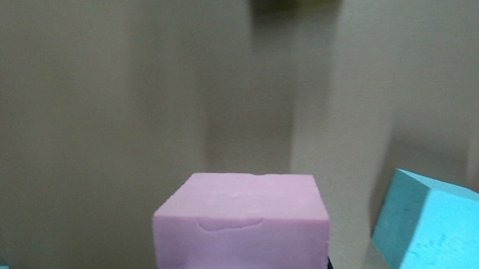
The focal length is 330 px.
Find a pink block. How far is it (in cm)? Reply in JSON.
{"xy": [242, 238], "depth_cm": 11.4}
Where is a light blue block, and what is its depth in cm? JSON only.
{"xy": [443, 237], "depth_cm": 19.7}
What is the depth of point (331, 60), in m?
0.238
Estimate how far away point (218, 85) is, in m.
0.244
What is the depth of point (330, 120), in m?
0.245
